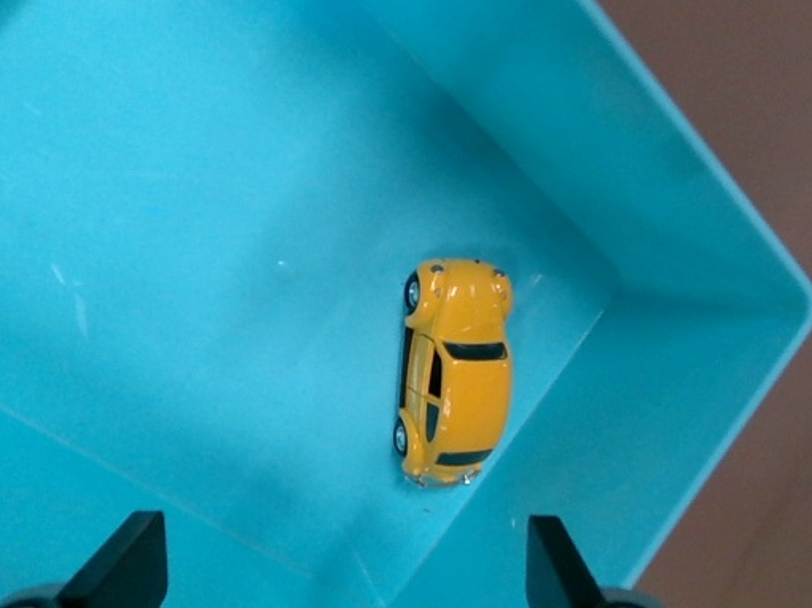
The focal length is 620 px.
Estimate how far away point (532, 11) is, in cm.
20.3
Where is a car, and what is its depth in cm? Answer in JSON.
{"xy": [454, 371], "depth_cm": 26.4}
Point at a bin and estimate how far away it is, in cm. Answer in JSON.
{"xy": [677, 191], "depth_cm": 24.0}
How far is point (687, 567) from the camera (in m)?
0.39
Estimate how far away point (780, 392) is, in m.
0.39
